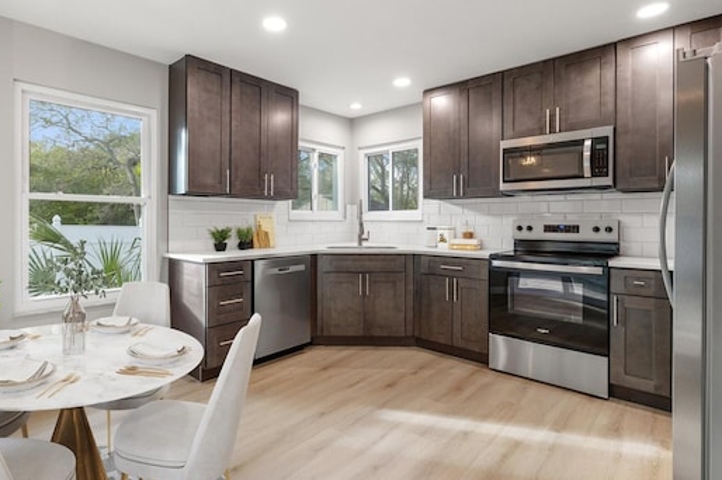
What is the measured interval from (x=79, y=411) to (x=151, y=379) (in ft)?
2.23

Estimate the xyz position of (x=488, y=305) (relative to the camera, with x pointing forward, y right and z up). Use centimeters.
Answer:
(354, 105, -54)

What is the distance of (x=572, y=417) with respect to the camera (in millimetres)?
2738

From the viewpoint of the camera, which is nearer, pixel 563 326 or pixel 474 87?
pixel 563 326

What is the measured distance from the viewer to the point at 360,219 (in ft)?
15.6

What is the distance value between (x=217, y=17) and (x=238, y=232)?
6.27ft

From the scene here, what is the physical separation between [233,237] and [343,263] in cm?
109

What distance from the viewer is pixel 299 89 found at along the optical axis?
4114 mm

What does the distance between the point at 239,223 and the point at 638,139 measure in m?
3.36

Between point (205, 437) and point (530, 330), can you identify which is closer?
point (205, 437)

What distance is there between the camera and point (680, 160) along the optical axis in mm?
1676

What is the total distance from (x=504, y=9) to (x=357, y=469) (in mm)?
2811

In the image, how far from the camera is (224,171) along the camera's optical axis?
138 inches

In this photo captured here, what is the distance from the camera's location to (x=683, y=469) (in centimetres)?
170

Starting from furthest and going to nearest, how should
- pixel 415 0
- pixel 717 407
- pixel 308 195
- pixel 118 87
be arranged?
pixel 308 195 → pixel 118 87 → pixel 415 0 → pixel 717 407

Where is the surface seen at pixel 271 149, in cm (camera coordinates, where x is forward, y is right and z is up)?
(394, -87, 88)

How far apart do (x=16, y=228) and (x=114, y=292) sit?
815 mm

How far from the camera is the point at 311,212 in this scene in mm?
4827

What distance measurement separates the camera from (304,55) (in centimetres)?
327

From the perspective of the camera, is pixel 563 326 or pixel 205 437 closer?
pixel 205 437

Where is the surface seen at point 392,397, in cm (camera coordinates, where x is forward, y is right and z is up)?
(295, 21, -110)

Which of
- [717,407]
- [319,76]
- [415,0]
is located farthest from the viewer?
[319,76]

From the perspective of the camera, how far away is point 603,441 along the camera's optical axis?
2.44m
